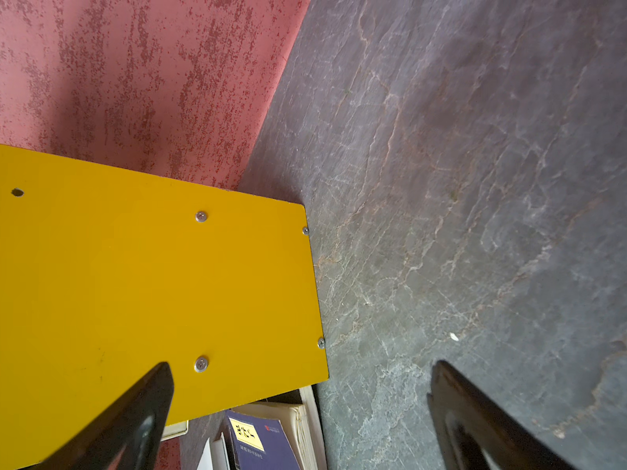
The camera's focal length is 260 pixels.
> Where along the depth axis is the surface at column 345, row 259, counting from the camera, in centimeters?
~29.3 centimeters
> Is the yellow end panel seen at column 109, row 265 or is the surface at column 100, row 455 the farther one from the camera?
the yellow end panel seen at column 109, row 265
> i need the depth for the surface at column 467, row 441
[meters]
~0.084 meters
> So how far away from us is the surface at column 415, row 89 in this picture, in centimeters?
~24.2 centimeters
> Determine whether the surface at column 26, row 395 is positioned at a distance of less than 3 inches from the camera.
no
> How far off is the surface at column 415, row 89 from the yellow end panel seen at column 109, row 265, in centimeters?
~29.6 centimeters
